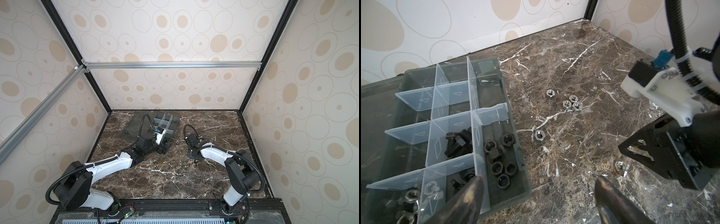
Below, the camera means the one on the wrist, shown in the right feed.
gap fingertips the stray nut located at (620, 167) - 0.225 m
